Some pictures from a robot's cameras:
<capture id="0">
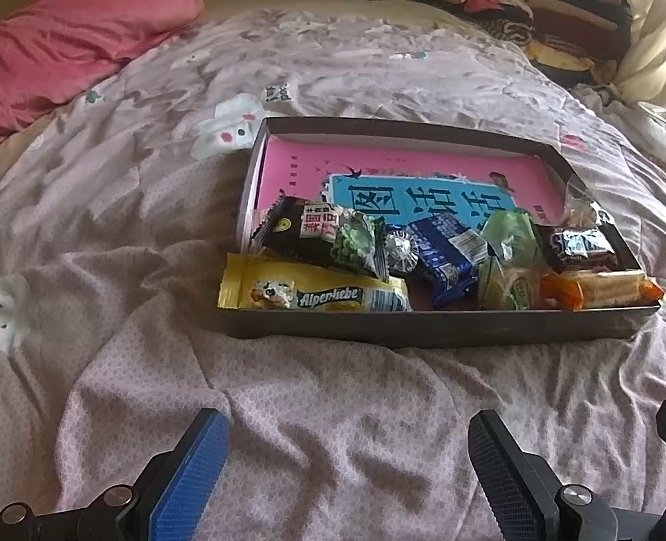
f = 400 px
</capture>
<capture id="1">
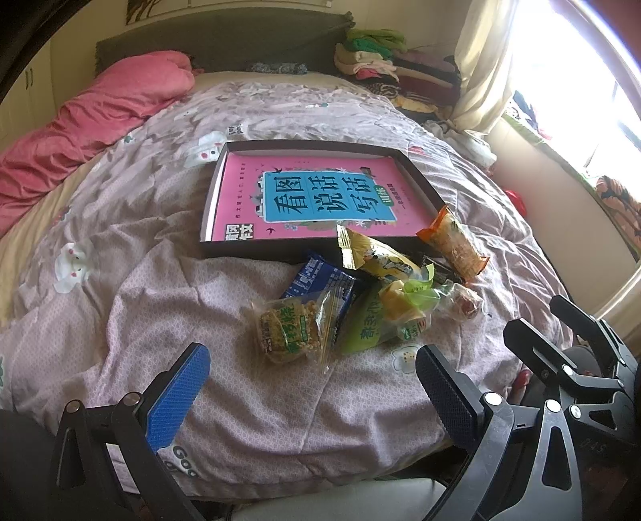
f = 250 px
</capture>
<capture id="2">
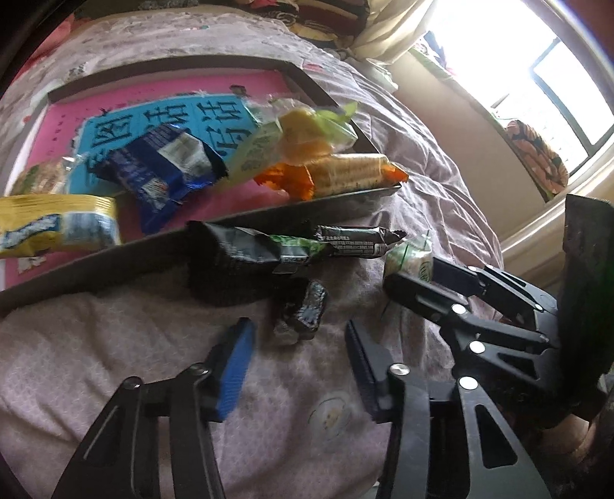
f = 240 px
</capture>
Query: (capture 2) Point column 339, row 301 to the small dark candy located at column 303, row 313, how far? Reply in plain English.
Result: Around 3.3 cm.
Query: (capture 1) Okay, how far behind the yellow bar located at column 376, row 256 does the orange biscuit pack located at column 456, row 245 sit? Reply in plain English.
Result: The orange biscuit pack located at column 456, row 245 is farther by 4.7 cm.
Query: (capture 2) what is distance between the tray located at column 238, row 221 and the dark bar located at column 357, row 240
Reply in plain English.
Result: Straight line: 7.1 cm.
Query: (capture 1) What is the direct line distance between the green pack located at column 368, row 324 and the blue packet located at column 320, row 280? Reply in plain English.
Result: I get 5.6 cm.
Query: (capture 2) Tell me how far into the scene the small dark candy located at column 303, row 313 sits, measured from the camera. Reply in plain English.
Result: Looks like 12.3 cm.
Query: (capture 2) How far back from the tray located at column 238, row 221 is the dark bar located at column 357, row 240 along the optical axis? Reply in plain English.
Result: 3.4 cm farther.
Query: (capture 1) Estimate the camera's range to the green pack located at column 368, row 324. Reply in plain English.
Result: Roughly 20.1 cm from the viewpoint.
